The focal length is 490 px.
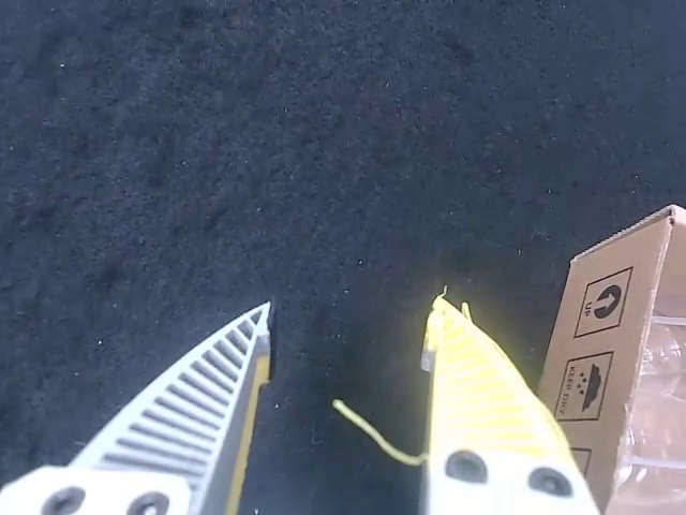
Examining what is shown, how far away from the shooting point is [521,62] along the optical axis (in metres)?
0.229

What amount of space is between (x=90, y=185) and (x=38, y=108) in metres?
0.038

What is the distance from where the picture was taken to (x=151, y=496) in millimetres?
70

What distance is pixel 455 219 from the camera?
0.195 metres

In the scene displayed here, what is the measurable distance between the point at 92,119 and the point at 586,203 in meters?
0.203

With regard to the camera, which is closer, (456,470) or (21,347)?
(456,470)

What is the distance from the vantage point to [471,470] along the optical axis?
3.14 inches

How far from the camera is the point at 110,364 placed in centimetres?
15.8

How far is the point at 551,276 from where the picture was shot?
0.635 feet

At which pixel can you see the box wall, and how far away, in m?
(617, 354), 0.143 m

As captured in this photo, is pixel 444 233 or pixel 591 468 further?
pixel 444 233

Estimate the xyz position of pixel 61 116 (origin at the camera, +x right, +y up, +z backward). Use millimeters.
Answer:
(-101, 50, -184)

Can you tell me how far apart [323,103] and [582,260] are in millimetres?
120

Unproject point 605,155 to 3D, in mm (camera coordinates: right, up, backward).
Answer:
(123, 43, -219)

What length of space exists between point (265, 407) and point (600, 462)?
0.099 meters

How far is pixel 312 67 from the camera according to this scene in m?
0.209

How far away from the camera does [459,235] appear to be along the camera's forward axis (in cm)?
19.3

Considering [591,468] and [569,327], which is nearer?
[591,468]
